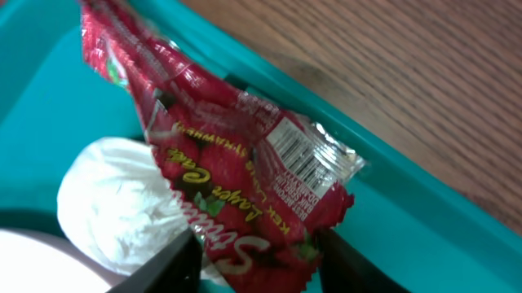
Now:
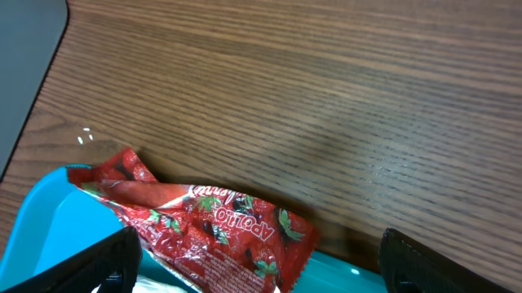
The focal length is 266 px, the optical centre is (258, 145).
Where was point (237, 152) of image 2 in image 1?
[371, 49]
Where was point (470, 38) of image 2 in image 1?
out of view
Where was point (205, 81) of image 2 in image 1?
out of view
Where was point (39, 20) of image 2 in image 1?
out of view
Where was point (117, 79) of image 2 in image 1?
out of view
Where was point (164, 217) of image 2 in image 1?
moved
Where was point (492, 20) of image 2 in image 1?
out of view
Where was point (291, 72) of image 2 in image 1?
out of view
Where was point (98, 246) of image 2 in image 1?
on the gripper
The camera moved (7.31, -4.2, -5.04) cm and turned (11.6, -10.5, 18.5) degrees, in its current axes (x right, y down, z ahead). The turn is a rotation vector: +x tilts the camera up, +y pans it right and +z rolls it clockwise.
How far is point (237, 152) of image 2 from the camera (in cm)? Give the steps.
Match in image 1: (371, 49)
Lens distortion: small
Corrected for the turn = (371, 49) rotated by (-11.6, 10.5, -18.5) degrees = (393, 61)
Shift in x = 393 - 237 = 156 px
Pixels from centre = 393 - 258 = 135 px
Depth = (focal length × move right - pixels from centre × move ahead) / shift = (266 × 7.31 - 135 × (-5.04)) / 156 = (1944.46 - (-680.4)) / 156 = 2624.86 / 156 = 16.8 cm
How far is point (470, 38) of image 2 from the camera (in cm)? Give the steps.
Match in image 1: out of view, so can't triangulate
Depth by eye ≈ 14.2 cm
